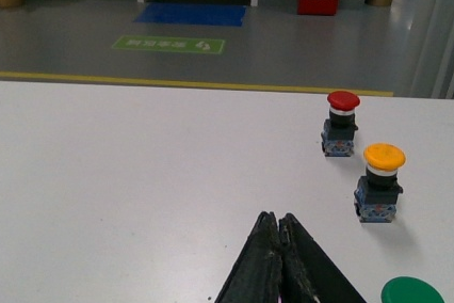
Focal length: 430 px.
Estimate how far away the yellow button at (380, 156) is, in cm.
38.6
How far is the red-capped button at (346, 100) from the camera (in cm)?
48.5
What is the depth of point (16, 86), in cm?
67.7
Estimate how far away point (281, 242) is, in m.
0.086
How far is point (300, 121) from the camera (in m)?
0.590
